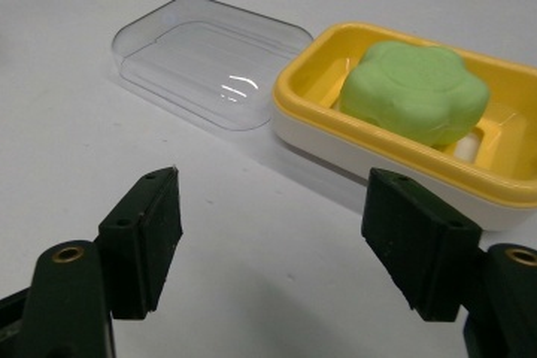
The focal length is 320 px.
Input: How wide is the green flower-shaped soap, so I know how far to open the claw, in centimetres?
Output: approx. 5.9 centimetres
Input: Estimate depth: the green flower-shaped soap. I need it in centimetres.
Output: approx. 14.1 centimetres
